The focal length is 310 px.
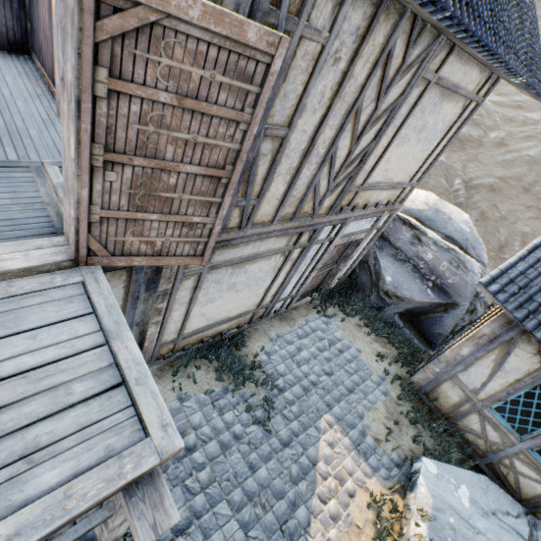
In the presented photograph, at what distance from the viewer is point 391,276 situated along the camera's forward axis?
8556mm

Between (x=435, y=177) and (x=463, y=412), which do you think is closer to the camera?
(x=463, y=412)

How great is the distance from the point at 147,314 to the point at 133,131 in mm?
2663

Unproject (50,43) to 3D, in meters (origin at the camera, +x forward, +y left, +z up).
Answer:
(4.42, 3.25, 3.36)

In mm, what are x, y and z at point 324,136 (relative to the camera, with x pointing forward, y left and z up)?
(3714, -648, 1613)

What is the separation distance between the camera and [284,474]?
17.2ft

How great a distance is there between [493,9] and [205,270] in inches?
179

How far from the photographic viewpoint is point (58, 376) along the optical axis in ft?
7.13

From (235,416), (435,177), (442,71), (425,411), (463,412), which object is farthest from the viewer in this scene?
(435,177)

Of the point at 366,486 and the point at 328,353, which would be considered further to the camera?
the point at 328,353

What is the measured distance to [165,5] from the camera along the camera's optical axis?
1657 millimetres

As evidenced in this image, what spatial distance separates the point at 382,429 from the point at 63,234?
6583 mm

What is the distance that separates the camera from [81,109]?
194 cm

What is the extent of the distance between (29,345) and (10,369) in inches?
7.6

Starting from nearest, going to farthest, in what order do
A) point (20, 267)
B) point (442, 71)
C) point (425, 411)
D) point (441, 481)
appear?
point (20, 267)
point (442, 71)
point (441, 481)
point (425, 411)

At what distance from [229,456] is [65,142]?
192 inches

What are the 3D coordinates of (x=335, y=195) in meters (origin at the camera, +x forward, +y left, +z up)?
(4.97, -1.03, 1.20)

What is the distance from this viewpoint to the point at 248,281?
538 centimetres

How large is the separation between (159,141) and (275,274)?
385cm

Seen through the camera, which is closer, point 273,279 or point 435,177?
point 273,279

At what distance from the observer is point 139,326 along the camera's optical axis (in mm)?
4258

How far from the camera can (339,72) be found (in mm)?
3089

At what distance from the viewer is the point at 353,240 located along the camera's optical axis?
6.94 metres
